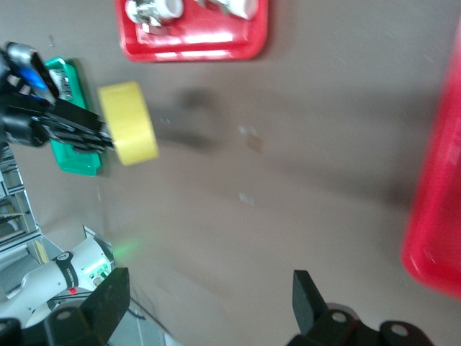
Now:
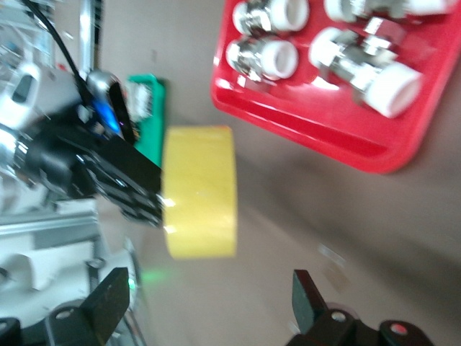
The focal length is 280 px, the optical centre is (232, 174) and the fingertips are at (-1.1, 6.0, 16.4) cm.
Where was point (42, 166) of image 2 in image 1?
[5, 128]
